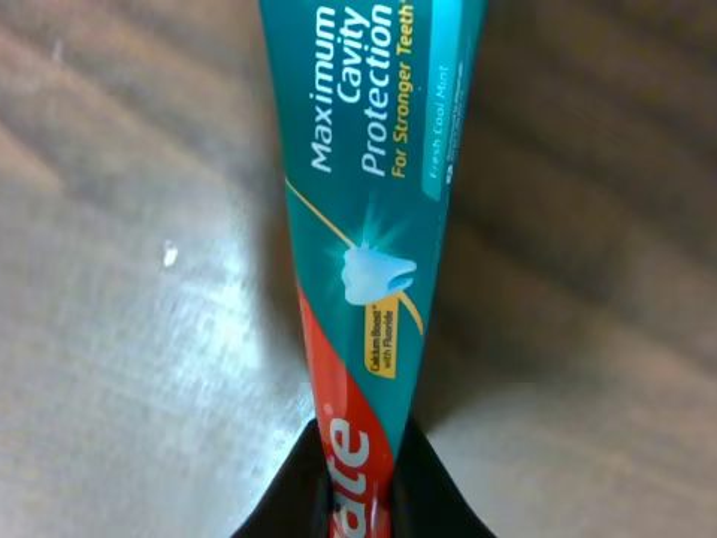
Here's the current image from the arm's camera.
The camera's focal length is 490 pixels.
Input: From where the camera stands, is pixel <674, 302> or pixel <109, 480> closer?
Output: Pixel <674, 302>
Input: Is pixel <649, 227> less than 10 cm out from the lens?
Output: Yes
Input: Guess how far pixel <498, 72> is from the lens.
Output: 7.5 cm
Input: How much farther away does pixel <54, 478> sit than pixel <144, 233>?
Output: 2.2 cm
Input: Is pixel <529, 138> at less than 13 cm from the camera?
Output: Yes
